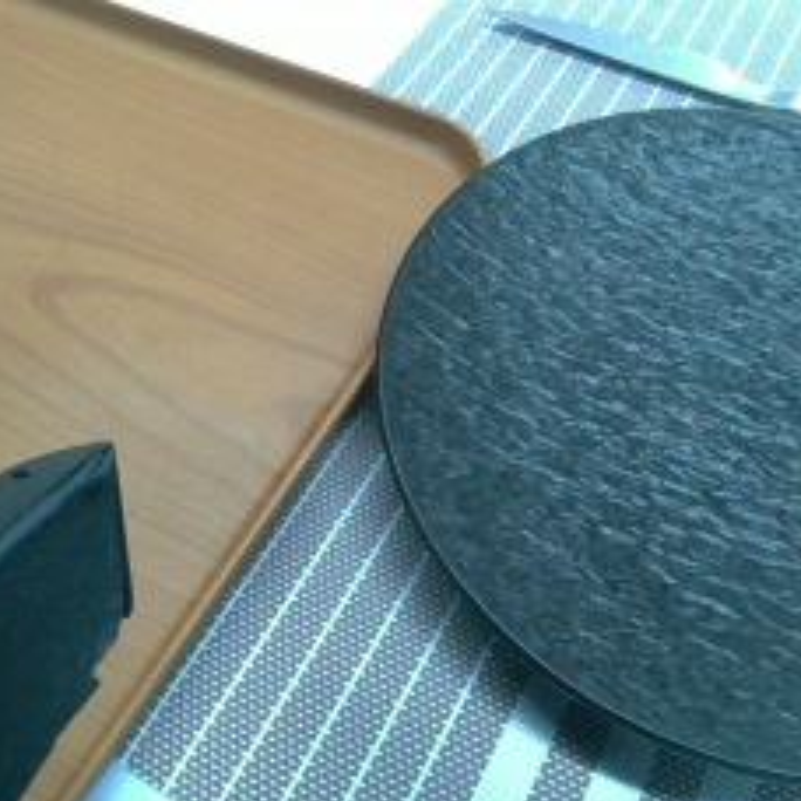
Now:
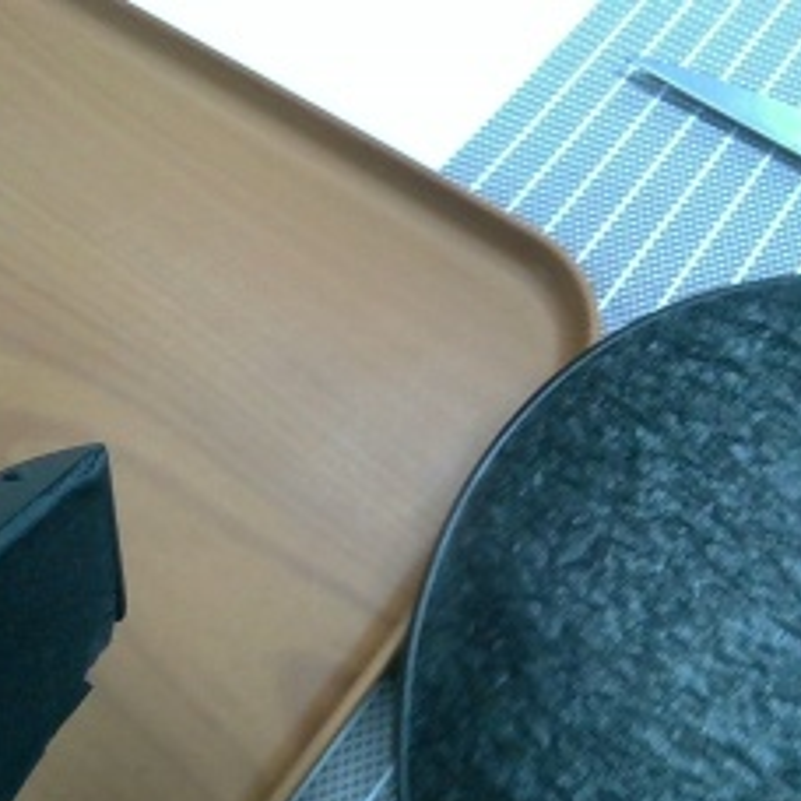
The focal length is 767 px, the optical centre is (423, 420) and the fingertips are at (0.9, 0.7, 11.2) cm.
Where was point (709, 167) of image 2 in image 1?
[558, 78]
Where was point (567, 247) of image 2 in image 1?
[462, 128]
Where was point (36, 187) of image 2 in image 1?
[49, 132]
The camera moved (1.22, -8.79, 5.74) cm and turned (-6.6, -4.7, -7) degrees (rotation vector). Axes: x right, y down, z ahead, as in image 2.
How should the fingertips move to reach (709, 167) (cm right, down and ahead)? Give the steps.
Match in image 1: (558, 78)
Lens distortion: small
Without the rotation = (558, 78) rotated by (6.6, 4.7, 7) degrees = (684, -18)
Shift in y = -18 - 167 = -185 px
Pixels from centre = -18 - 420 = -438 px
Depth = (focal length · move down - pixels from centre · move ahead) / shift = (767 · (-8.79) - (-438) · 5.74) / (-185) = (-6741.93 - (-2514.12)) / (-185) = -4227.81 / (-185) = 22.9 cm
Right of the camera = (x - centre x) · depth / focal length = (709 - 423) · 22.9 / 767 = 8.5 cm
Down from the camera = (y - centre y) · depth / focal length = (167 - 420) · 22.9 / 767 = -7.6 cm
Offset = (right, down, depth) - fingertips = (8.5, -7.6, 22.9) - (0.9, 0.7, 11.2) = (7.6, -8.3, 11.7) cm
Between the fingers? no
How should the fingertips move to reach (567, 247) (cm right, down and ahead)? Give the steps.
Match in image 1: (462, 128)
Lens distortion: small
Without the rotation = (462, 128) rotated by (6.6, 4.7, 7) degrees = (572, 30)
Shift in y = 30 - 247 = -217 px
Pixels from centre = 30 - 420 = -390 px
Depth = (focal length · move down - pixels from centre · move ahead) / shift = (767 · (-8.79) - (-390) · 5.74) / (-217) = (-6741.93 - (-2238.6)) / (-217) = -4503.33 / (-217) = 20.8 cm
Right of the camera = (x - centre x) · depth / focal length = (567 - 423) · 20.8 / 767 = 3.9 cm
Down from the camera = (y - centre y) · depth / focal length = (247 - 420) · 20.8 / 767 = -4.7 cm
Offset = (right, down, depth) - fingertips = (3.9, -4.7, 20.8) - (0.9, 0.7, 11.2) = (3.0, -5.4, 9.6) cm
Between the fingers? no
